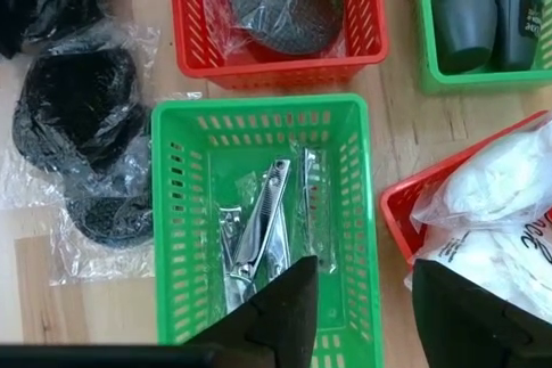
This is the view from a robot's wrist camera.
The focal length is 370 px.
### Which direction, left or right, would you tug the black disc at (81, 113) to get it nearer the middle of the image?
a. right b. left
a. right

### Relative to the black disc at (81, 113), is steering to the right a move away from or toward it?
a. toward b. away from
b. away from

